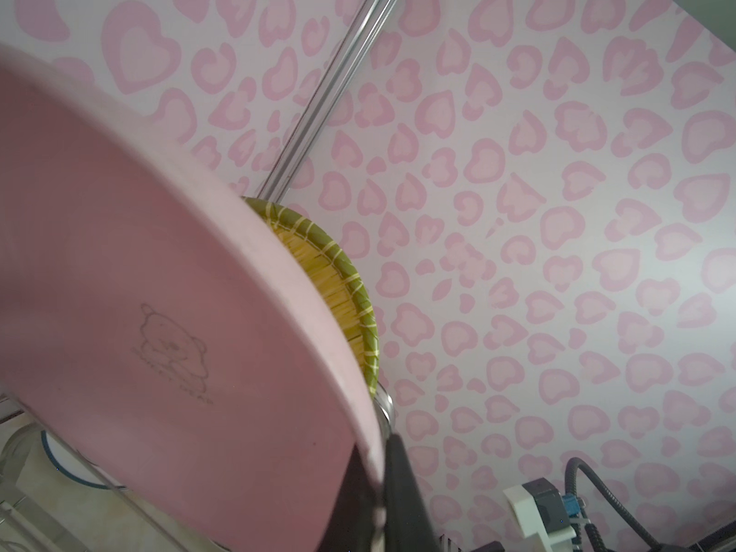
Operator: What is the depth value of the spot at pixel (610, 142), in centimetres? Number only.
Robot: 49.0
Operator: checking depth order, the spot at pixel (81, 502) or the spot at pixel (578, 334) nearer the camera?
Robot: spot at pixel (81, 502)
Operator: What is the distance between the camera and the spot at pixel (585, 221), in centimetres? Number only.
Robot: 52.1
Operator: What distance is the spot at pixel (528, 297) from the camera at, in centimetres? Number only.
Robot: 56.7
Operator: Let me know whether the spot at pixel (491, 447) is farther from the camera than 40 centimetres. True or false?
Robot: true
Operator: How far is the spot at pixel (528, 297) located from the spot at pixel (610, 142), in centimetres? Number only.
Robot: 27.0
